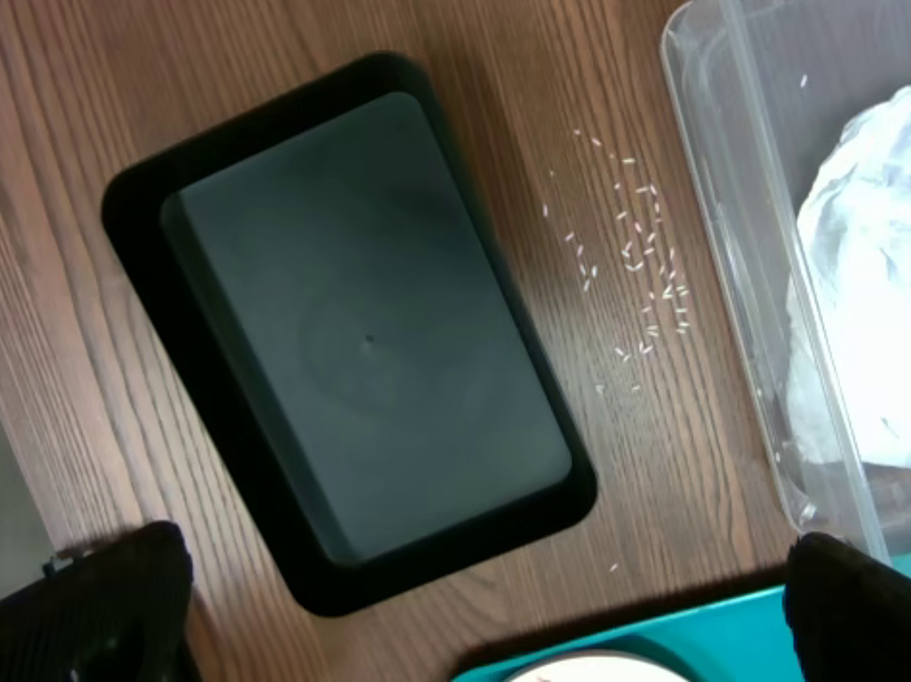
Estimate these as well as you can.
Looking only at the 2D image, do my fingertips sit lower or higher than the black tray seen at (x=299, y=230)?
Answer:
In the 2D image, the fingertips appear lower than the black tray seen at (x=299, y=230).
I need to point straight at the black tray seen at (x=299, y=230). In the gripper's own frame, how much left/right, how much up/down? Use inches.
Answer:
Shift 4.4 in left and 1.2 in down.
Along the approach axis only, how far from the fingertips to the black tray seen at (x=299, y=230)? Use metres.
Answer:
About 0.283 m.
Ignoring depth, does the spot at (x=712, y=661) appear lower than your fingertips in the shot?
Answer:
Yes.
